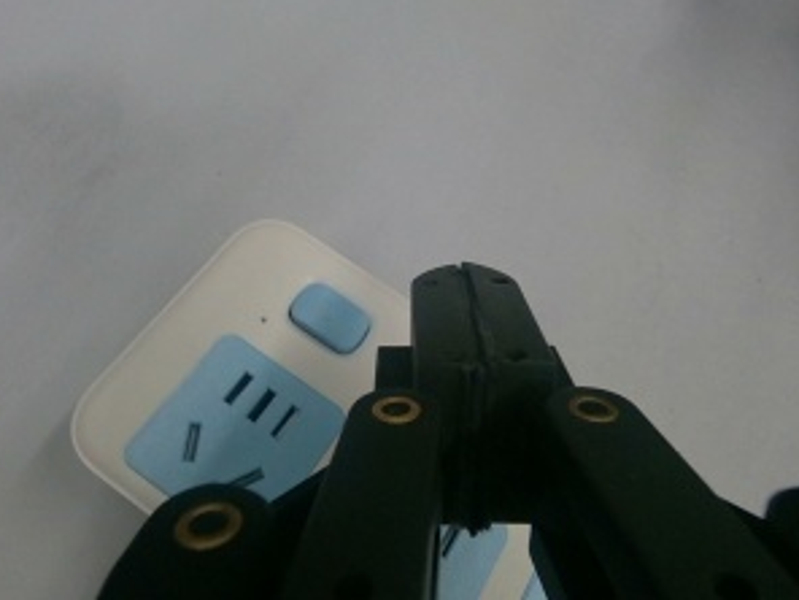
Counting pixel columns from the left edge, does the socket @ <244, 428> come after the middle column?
no

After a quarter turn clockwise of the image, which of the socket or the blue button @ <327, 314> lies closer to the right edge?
the blue button

